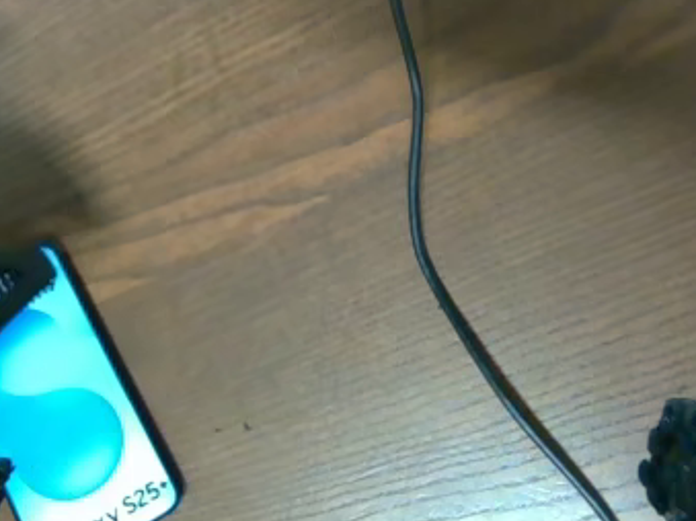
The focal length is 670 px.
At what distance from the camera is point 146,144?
1.134 feet

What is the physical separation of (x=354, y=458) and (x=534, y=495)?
7.8 centimetres

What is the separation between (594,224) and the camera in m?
0.286

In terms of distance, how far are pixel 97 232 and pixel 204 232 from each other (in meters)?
0.065

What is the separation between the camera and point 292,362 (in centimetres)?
31.8

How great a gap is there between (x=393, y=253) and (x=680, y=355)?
0.402ft

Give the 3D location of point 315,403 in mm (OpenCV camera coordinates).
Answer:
(-16, 67, 315)

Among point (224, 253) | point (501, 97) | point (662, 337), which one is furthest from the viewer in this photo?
point (224, 253)

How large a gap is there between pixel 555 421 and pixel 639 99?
0.452 ft

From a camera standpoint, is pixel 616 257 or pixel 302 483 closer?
pixel 616 257

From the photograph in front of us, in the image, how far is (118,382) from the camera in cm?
33.5

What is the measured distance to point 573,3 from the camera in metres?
0.292

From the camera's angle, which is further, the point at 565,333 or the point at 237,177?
the point at 237,177

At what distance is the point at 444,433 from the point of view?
0.978 feet

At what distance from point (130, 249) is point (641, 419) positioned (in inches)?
9.91

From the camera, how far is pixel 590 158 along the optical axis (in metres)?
0.287

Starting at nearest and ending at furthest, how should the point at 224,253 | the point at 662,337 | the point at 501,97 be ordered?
the point at 662,337, the point at 501,97, the point at 224,253

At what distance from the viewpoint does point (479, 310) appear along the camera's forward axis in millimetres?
297

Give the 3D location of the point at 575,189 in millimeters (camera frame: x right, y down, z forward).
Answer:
(95, -30, 288)

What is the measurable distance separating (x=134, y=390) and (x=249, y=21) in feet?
0.655

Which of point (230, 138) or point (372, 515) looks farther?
point (230, 138)

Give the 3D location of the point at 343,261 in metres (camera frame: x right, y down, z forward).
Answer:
(-0.003, 0.000, 0.314)

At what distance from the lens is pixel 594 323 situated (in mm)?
284
